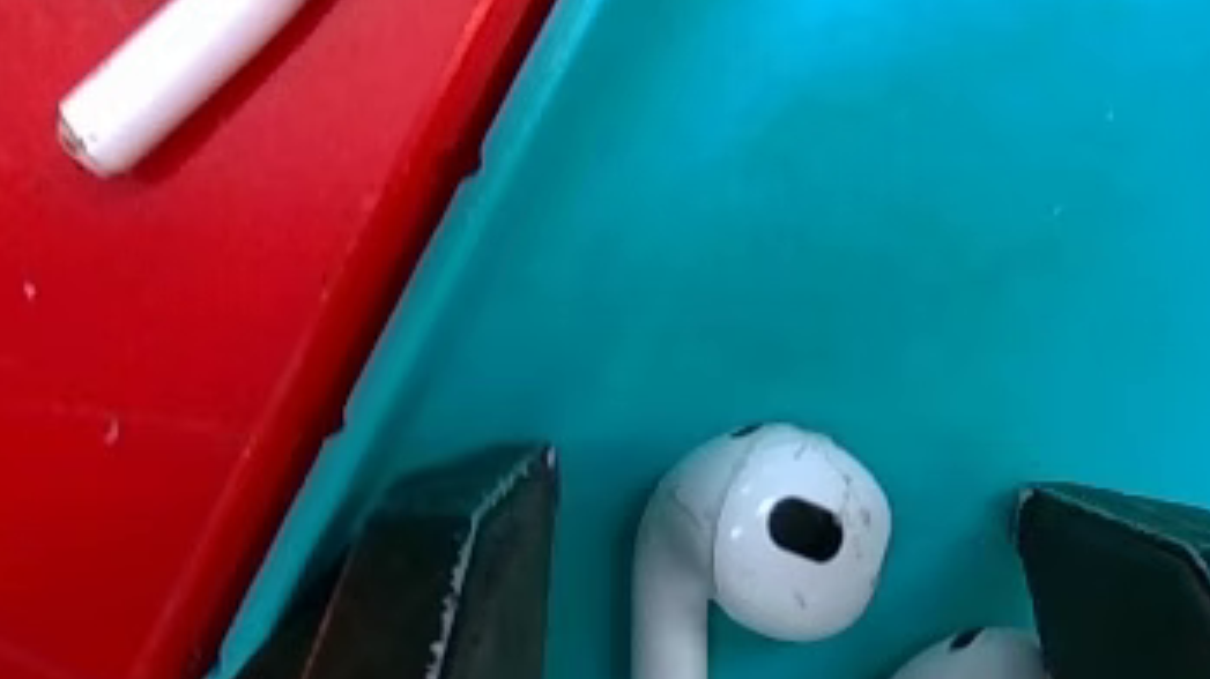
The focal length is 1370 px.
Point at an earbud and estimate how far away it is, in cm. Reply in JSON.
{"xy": [764, 528], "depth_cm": 9.4}
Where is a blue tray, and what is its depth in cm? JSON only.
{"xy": [965, 122], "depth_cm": 10.2}
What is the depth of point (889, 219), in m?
0.10
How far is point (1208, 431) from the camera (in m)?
0.11
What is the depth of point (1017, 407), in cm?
10.6
